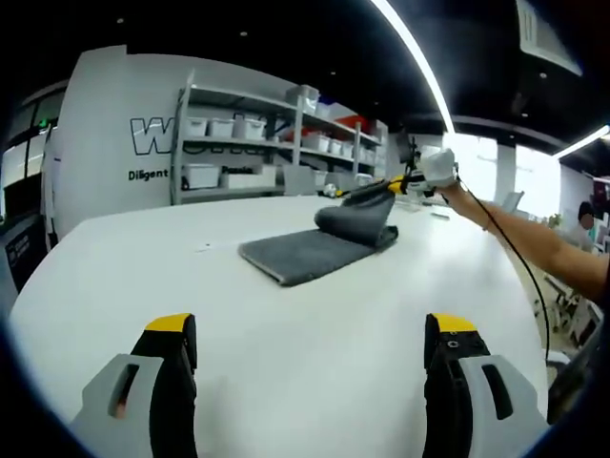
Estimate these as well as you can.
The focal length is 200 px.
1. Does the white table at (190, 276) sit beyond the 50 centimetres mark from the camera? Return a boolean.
False
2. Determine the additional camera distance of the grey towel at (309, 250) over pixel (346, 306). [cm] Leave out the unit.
14.5
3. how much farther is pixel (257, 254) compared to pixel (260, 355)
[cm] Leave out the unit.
19.4
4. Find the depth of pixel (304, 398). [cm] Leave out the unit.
10.9
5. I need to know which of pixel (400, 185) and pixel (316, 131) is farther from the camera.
pixel (316, 131)
